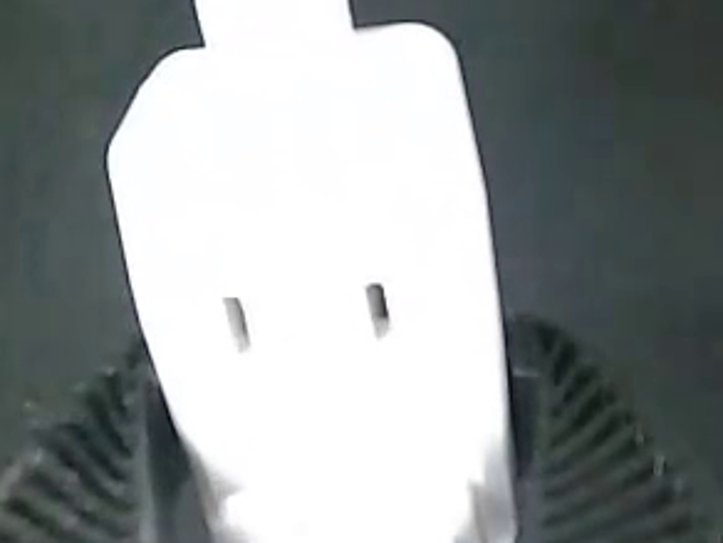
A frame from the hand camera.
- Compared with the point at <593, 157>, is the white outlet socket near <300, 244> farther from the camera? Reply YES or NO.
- NO.
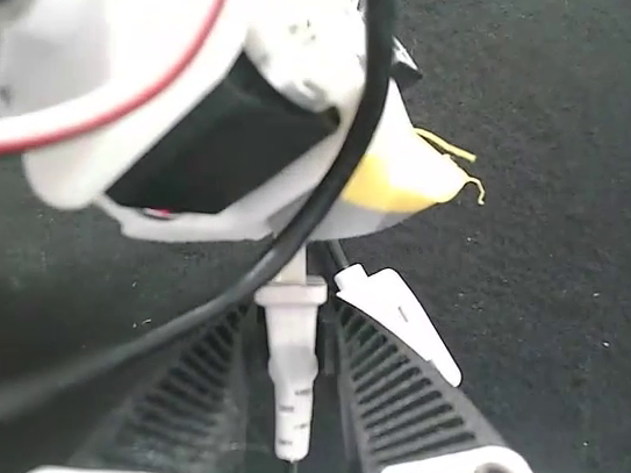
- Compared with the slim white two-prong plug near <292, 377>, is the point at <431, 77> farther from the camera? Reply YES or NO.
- YES.
